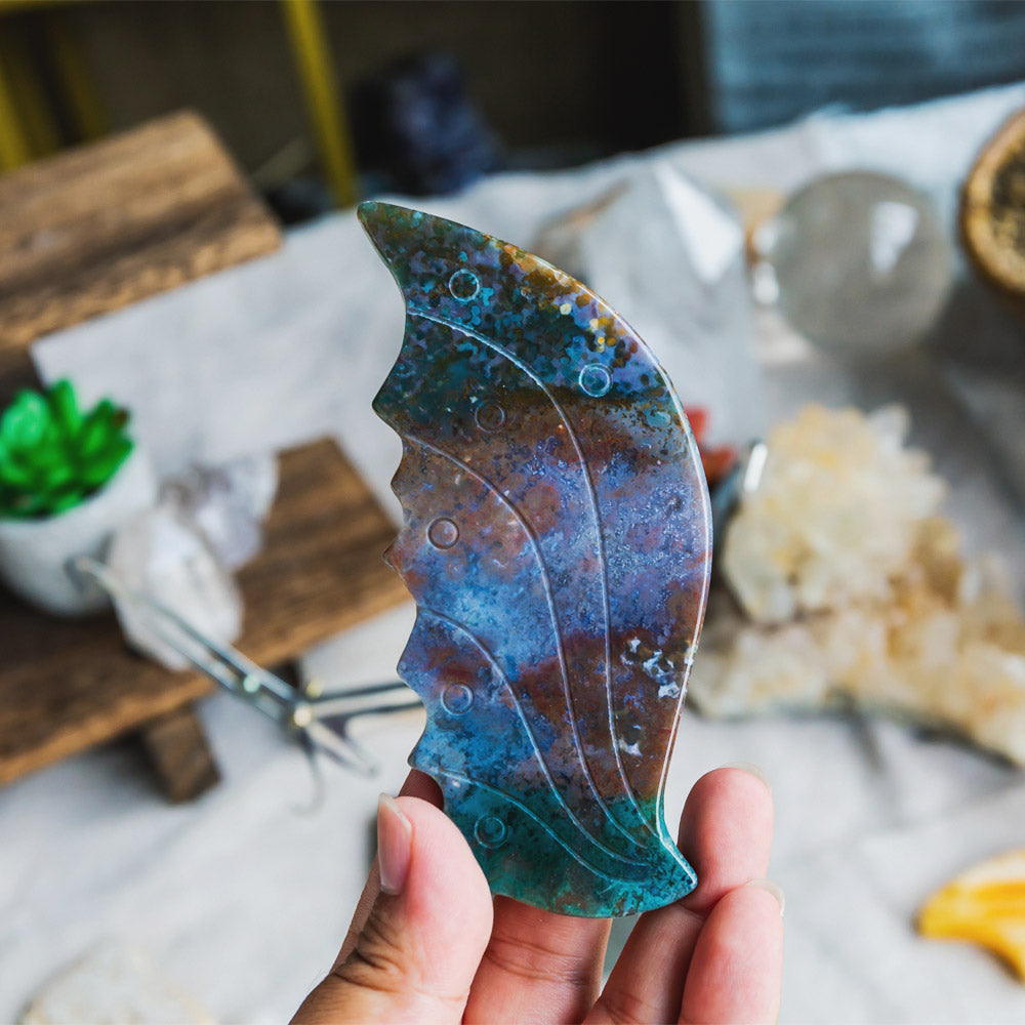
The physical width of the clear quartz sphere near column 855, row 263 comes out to 0.056 m.
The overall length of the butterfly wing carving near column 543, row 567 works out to 0.111 m.
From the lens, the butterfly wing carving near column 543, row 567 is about 0.269 m away.
